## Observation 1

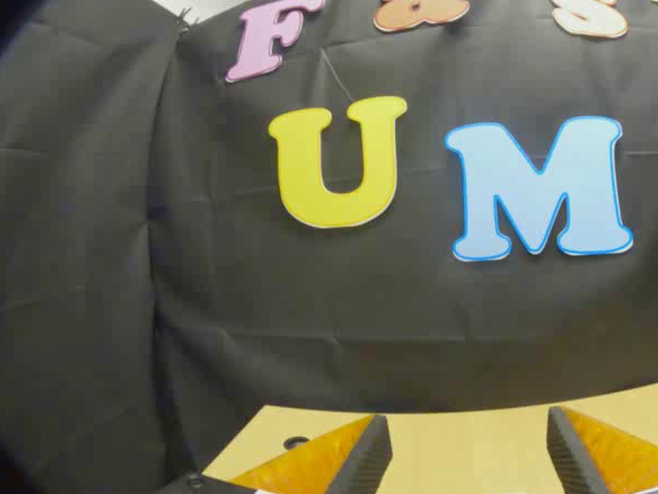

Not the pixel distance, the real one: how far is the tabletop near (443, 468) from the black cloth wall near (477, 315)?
~15.3 inches
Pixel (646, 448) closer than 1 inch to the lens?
no
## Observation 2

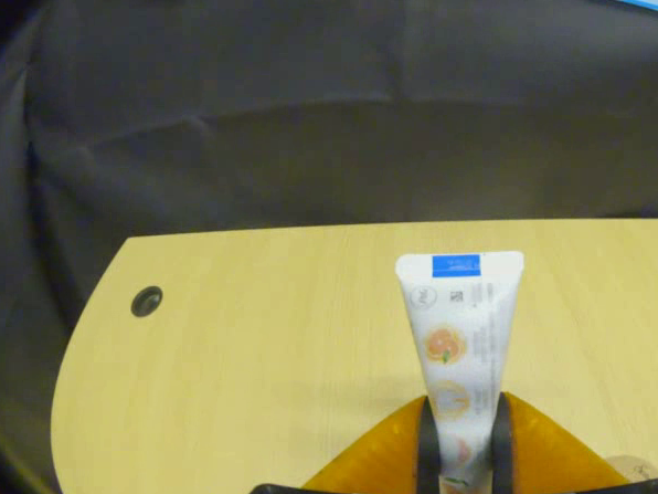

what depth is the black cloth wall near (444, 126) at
~17.4 inches
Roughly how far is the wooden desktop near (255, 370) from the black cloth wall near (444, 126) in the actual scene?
~16.7 inches
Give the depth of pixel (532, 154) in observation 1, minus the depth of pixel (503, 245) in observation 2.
8.0 inches
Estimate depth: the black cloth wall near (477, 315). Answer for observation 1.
~28.3 inches
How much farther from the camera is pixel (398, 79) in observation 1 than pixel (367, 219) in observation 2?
9.4 inches
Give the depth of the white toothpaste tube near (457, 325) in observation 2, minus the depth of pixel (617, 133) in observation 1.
-18.8 inches
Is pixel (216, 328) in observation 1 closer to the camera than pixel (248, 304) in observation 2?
no
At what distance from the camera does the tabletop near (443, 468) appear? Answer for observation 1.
~19.6 inches
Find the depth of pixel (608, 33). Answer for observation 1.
~21.3 inches
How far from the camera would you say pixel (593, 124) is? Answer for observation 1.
~23.3 inches
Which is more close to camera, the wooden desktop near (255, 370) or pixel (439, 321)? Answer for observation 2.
pixel (439, 321)
